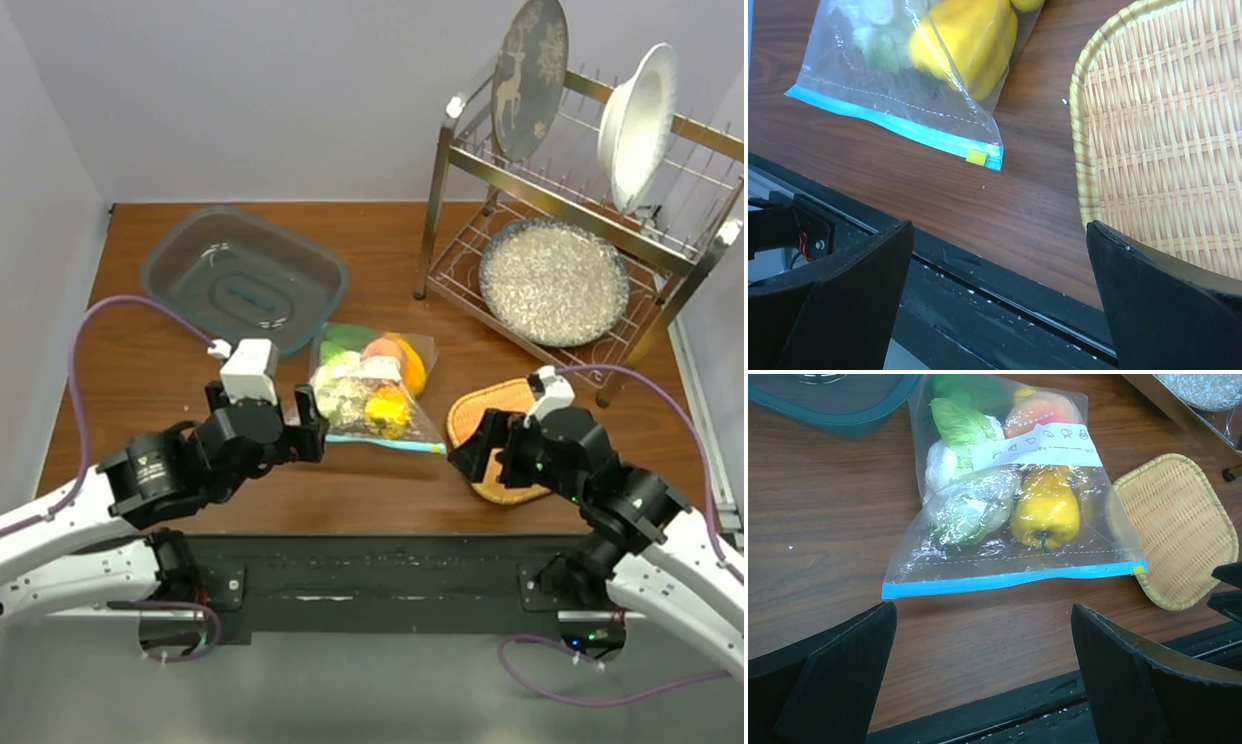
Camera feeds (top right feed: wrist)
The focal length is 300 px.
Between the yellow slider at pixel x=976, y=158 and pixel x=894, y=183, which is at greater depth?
pixel x=894, y=183

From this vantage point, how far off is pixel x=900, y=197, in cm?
36.9 centimeters

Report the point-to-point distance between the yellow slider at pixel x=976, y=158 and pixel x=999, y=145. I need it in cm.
1.8 centimeters

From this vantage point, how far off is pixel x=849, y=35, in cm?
24.6 centimeters

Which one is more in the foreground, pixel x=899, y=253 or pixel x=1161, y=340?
pixel x=1161, y=340

